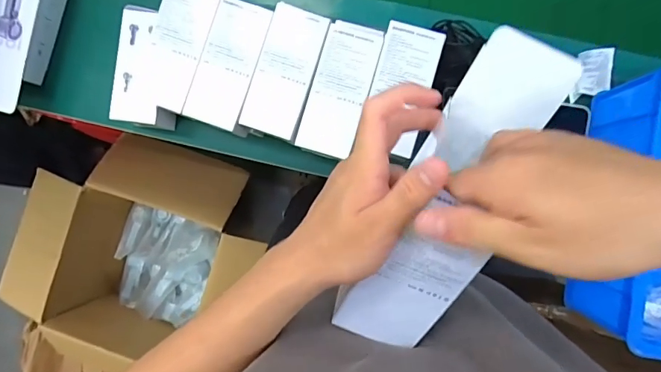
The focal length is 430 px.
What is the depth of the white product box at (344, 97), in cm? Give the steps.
Opposite edges: (359, 25), (320, 153)
Actual span ≈ 17.1 cm
Span in pixels = √((359 - 320)² + (153 - 25)²) = 134 px
Distance = focal length · actual span / span in pixels = 430 · 17.1 / 134 = 54.9 cm
